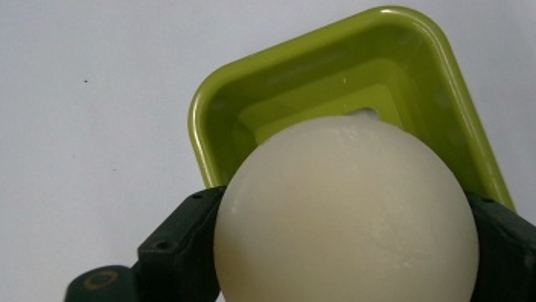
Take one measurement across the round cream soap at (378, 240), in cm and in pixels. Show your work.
True size: about 6.3 cm
Endpoints: (215, 240), (475, 240)
Apparent size = 475 - 215 = 260 px
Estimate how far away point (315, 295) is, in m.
0.073
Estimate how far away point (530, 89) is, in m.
0.135
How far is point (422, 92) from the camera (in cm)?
11.9
